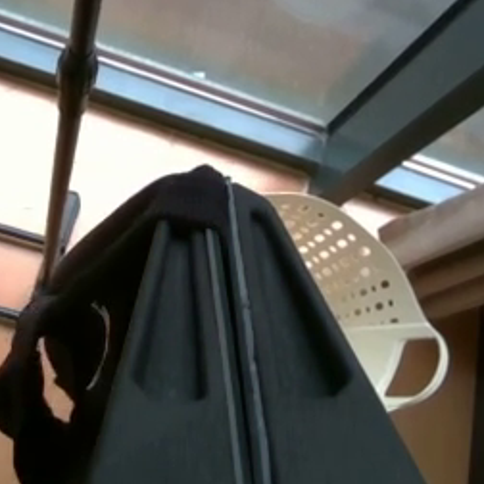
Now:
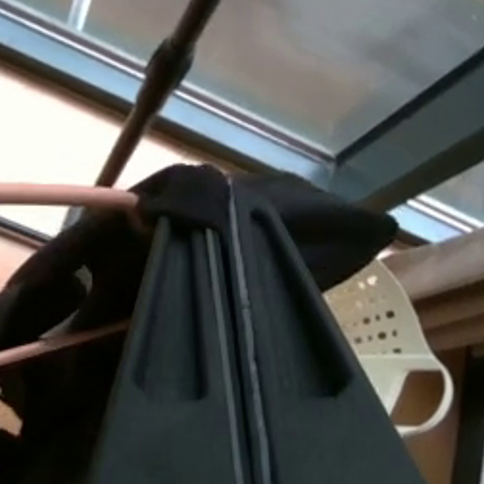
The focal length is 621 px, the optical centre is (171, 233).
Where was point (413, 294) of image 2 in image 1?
[409, 262]
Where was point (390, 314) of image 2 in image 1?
[385, 283]
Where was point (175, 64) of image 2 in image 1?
[79, 70]
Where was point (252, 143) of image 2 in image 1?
[239, 121]
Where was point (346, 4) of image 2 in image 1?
out of view
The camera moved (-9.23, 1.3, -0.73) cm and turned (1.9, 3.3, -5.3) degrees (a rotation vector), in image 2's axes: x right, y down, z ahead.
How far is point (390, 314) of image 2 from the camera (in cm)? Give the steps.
In image 1: (385, 283)
Lens distortion: small
Without the rotation = (385, 283) rotated by (-1.9, -3.3, 5.3) degrees = (340, 320)
Disparity in x = 340 - 390 = -50 px
Pixels from centre = 340 - 171 = 169 px
Depth = (focal length × move right - pixels from centre × move ahead) / disparity = (621 × (-9.23) - 169 × (-0.73)) / (-50) = (-5731.83 - (-123.37)) / (-50) = -5608.46 / (-50) = 112.2 cm
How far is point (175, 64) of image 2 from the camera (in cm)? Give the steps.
In image 1: (79, 70)
Lens distortion: small
Without the rotation = (79, 70) rotated by (-1.9, -3.3, 5.3) degrees = (58, 81)
Disparity in x = 58 - 175 = -117 px
Pixels from centre = 58 - 171 = -113 px
Depth = (focal length × move right - pixels from centre × move ahead) / disparity = (621 × (-9.23) - (-113) × (-0.73)) / (-117) = (-5731.83 - 82.49) / (-117) = -5814.32 / (-117) = 49.7 cm
